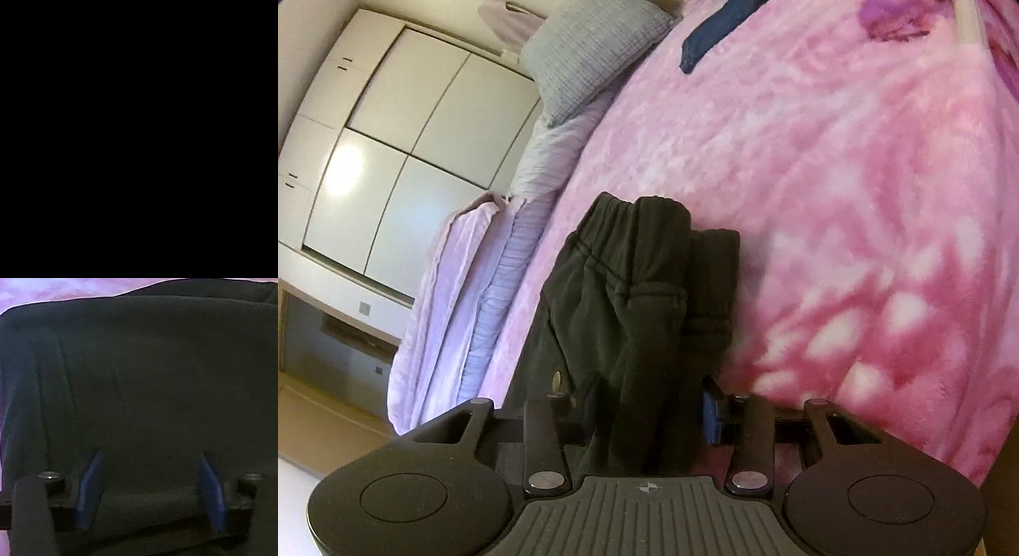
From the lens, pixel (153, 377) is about 8.6 inches away.
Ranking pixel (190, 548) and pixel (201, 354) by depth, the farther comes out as pixel (201, 354).
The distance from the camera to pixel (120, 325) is 9.5 inches.
